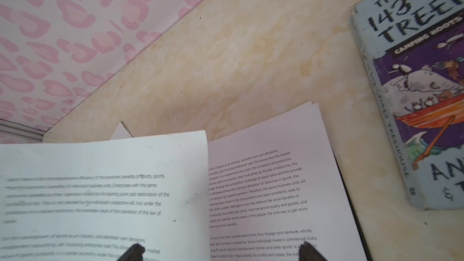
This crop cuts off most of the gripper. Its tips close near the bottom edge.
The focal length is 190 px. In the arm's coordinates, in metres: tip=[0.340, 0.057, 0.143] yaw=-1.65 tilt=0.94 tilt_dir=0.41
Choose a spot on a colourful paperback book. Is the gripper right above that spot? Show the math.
Colourful paperback book: at (432, 93)
Spot straight below the gripper: (285, 232)
Error right in the image ≈ 0.131 m
Error up in the image ≈ 0.101 m
Image right, in the arm's axes = (cos(yaw), sin(yaw)) = (cos(-1.65), sin(-1.65)) = (-0.079, -0.997)
Image up, in the arm's axes = (-sin(yaw), cos(yaw)) = (0.997, -0.079)
Move = error right × image right + error up × image up = 0.131 × (-0.079, -0.997) + 0.101 × (0.997, -0.079) = (0.090, -0.139) m
Target = tip + move = (0.340, 0.057) + (0.090, -0.139) = (0.430, -0.082) m
Length of the move = √(0.090² + (-0.139)²) = 0.166 m
Lined up (within 0.02 m)? 0.166 ≥ 0.02, so no
